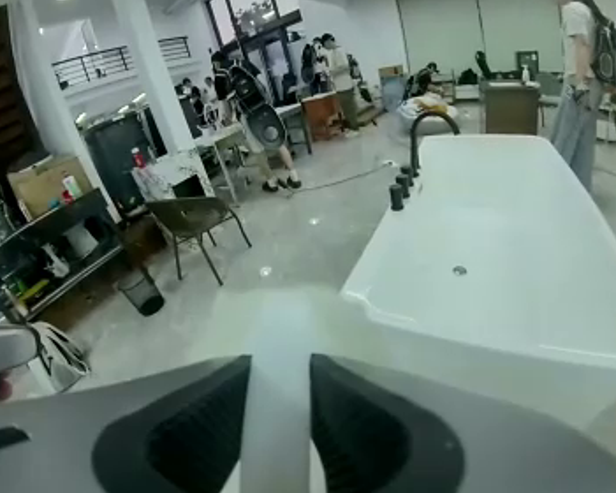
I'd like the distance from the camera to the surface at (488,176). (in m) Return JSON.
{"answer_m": 1.408}
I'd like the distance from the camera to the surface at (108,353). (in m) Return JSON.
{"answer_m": 1.330}
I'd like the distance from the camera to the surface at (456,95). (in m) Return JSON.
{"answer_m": 4.712}
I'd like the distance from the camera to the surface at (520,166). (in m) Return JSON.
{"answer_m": 1.289}
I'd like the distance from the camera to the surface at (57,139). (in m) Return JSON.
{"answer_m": 1.804}
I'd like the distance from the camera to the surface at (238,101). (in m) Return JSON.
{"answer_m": 2.330}
